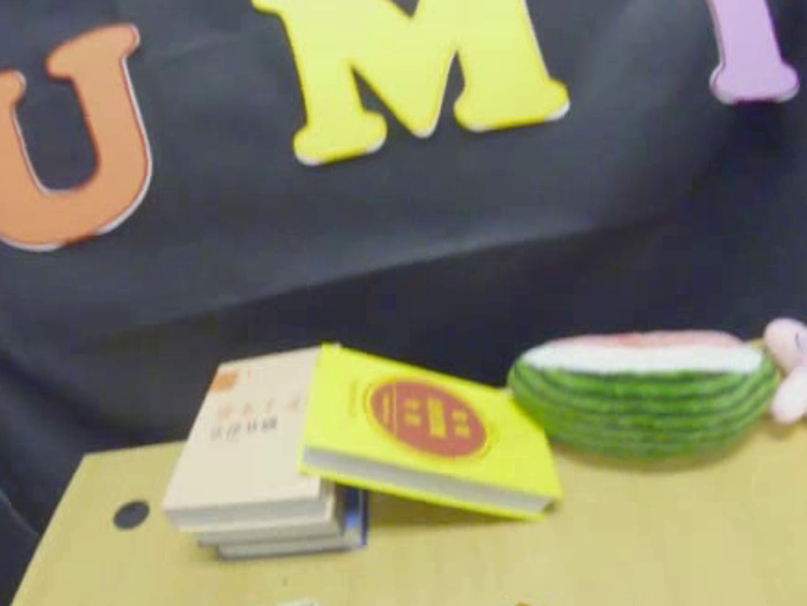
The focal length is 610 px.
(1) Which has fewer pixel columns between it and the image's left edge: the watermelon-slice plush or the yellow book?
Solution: the yellow book
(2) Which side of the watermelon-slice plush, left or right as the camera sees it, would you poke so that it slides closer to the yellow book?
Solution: right
